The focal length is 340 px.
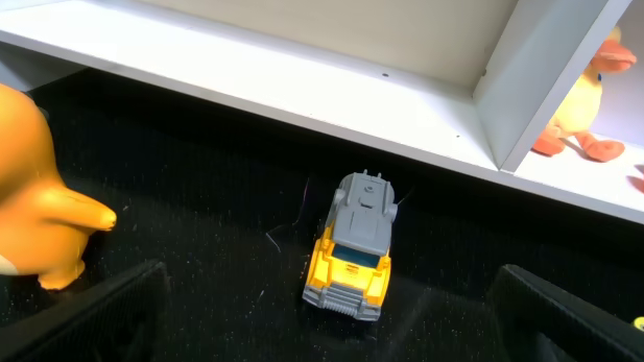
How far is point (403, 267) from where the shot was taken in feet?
1.009

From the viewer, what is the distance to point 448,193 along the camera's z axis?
410 mm

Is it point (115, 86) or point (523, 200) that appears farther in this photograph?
point (115, 86)

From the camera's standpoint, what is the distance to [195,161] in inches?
14.40

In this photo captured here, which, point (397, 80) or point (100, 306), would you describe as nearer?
point (100, 306)

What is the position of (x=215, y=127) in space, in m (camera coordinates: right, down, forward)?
(-0.135, -0.068, 0.425)

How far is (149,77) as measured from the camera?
308 mm

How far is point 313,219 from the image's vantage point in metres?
0.332

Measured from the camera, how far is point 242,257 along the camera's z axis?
0.915 ft

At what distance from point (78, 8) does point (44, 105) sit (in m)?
0.127

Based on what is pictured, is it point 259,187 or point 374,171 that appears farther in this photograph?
point 374,171

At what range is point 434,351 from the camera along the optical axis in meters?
0.250

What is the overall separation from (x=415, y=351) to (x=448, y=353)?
2.5 cm

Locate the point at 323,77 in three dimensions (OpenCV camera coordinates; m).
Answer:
(0.001, -0.115, 0.378)

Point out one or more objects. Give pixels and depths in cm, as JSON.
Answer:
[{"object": "truck", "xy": [351, 249], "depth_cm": 23.6}]

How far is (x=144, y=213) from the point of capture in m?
0.293

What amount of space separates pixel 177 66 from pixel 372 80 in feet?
0.696

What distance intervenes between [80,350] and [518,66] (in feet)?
1.204
